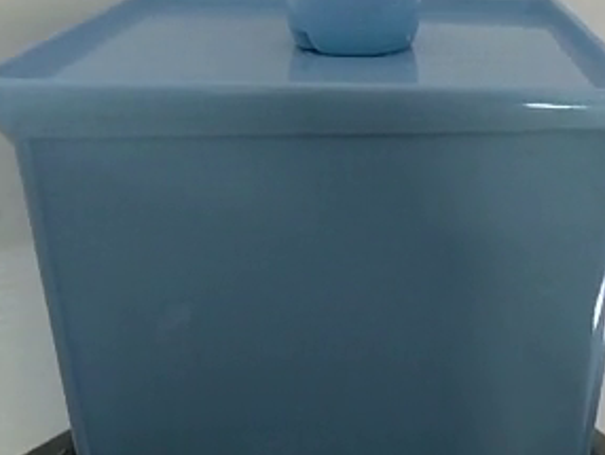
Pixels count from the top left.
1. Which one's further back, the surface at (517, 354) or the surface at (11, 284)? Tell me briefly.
The surface at (11, 284) is the farther one.
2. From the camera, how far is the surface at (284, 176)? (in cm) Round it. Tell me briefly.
Its depth is about 9 centimetres.
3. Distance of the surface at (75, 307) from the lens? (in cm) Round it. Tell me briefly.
It's about 10 centimetres away.
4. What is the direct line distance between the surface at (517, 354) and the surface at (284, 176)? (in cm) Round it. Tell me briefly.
Straight line: 4 centimetres.
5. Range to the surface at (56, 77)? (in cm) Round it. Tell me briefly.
9 centimetres, roughly.
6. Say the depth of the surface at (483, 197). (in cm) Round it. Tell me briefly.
9 centimetres.
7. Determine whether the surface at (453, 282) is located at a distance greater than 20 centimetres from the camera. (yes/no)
no
